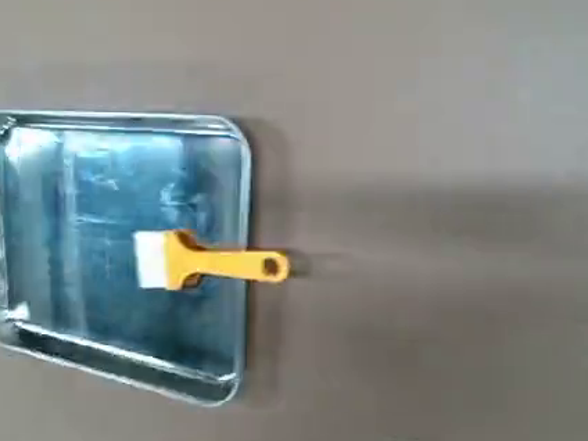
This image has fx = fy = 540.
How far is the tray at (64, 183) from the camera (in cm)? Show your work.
True span: about 20.6 cm
Opposite edges: (102, 374), (110, 112)
Span in the image = sqrt((110 - 102)^2 + (374 - 112)^2) = 262 px
Depth = focal length * true span / span in the image = 540 * 20.6 / 262 = 42.5 cm
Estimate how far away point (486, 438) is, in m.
0.33
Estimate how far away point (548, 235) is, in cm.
29.4
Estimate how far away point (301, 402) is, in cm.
38.0
